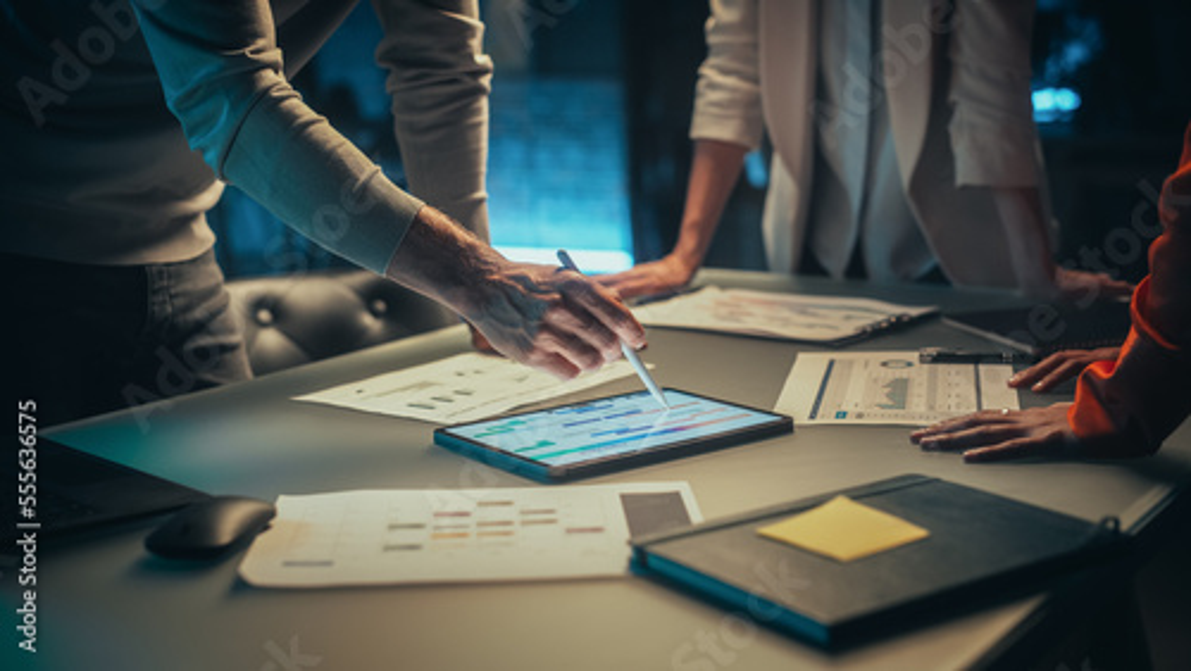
Query: How far does the camera sit from the yellow sticky note (centimetres)? Reply in plain English.
Result: From where the picture was taken, the yellow sticky note is about 85.3 cm away.
Query: Measure the document with chart @ (x=460, y=536) for me, longest side. Report lengths in centimetres. Reply in plain English.
Result: Based on the photo, the length of the document with chart @ (x=460, y=536) is estimated at 25.9 cm.
Query: Which is closer to where the photo was taken from, the document with chart @ (x=460, y=536) or the white stylus pen? Reply in plain English.
Result: Comparing the document with chart @ (x=460, y=536) with the white stylus pen, the nearer to the camera is the document with chart.
Query: Straight-line distance, the document with chart @ (x=460, y=536) to the yellow sticky note @ (x=844, y=529) (centimetres)? Reply in plain English.
Result: distance from the document with chart @ (x=460, y=536) to the yellow sticky note @ (x=844, y=529) is roughly 21.8 cm
Query: how far away is the black notebook @ (x=887, y=577) from the camera in this shot
Report lengths in centimetres. Reply in plain English.
Result: Looking through the camera, the black notebook @ (x=887, y=577) is about 80.2 cm away.
Query: How long is the black notebook @ (x=887, y=577), as best you can tell (centimetres)? Reply in plain English.
Result: Measured end to end, the black notebook @ (x=887, y=577) is approximately 25.3 cm.
